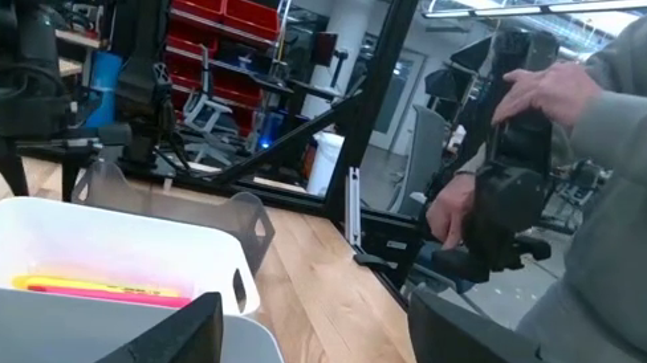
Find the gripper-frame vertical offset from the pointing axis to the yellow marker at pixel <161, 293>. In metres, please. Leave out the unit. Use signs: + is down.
0.133

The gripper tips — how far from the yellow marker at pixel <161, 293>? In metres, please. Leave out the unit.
0.327

